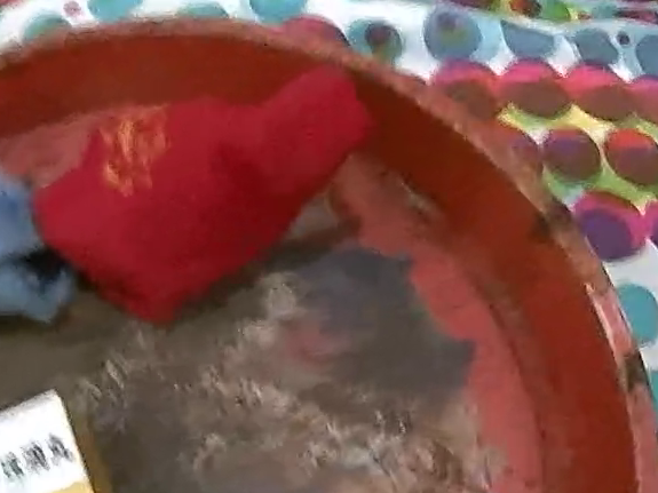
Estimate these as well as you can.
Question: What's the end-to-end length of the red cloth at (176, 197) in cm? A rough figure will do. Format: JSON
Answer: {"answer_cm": 10}

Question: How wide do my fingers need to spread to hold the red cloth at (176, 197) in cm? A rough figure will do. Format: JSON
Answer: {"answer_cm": 6}

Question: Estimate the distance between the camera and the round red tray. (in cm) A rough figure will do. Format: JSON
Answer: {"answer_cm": 20}

